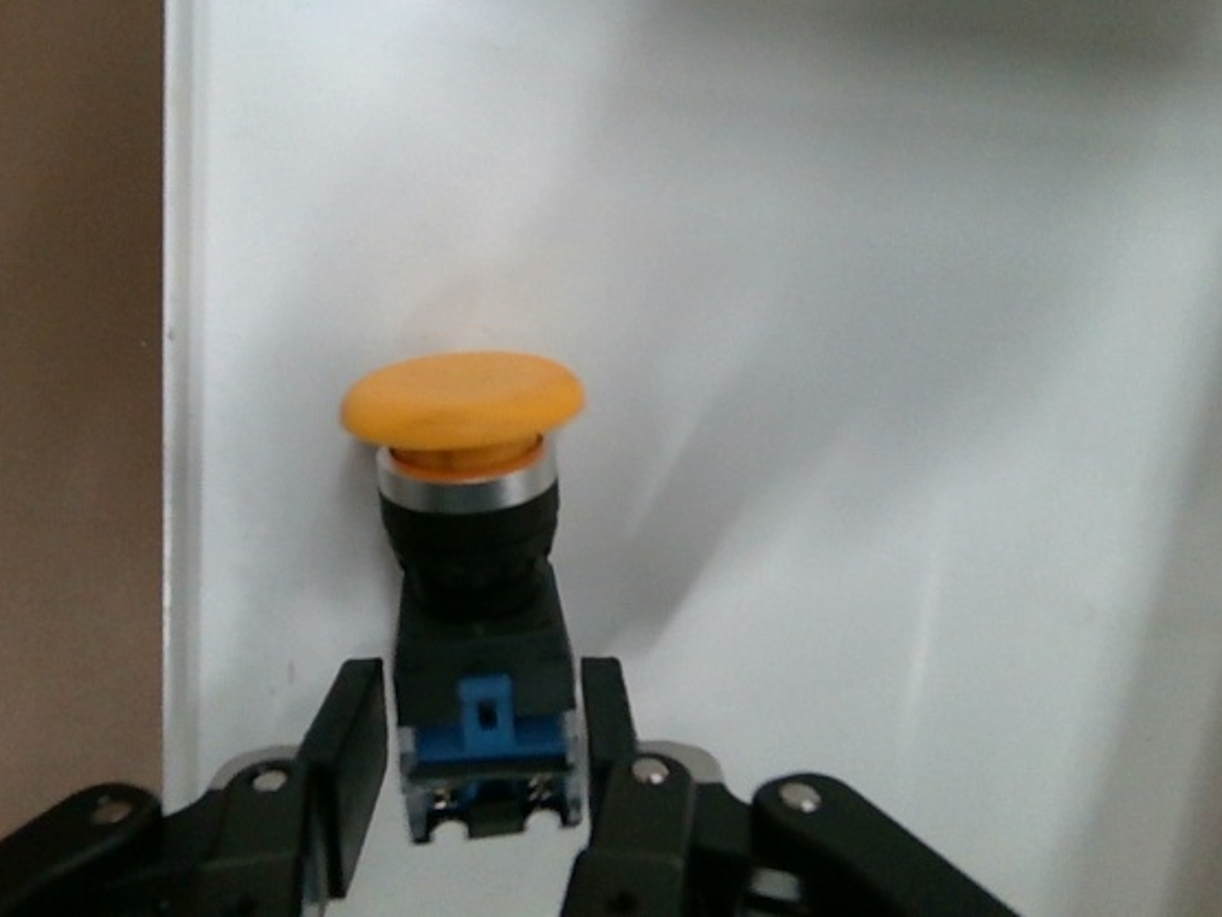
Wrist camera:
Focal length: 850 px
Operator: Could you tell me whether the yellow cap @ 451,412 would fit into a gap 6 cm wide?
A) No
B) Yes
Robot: B
